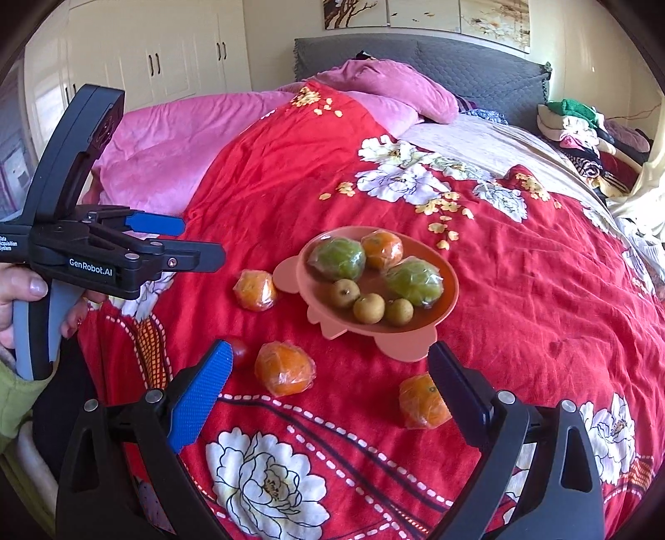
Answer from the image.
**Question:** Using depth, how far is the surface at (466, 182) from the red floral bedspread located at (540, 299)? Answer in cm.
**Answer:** 25.6 cm.

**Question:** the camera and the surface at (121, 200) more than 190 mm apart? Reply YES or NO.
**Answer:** YES.

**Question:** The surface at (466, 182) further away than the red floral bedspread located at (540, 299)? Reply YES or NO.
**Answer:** YES.

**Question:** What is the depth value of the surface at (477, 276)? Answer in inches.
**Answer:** 9.3 in.

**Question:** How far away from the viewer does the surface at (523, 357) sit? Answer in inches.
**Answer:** 6.1 in.

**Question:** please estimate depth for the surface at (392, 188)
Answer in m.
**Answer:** 0.362 m.

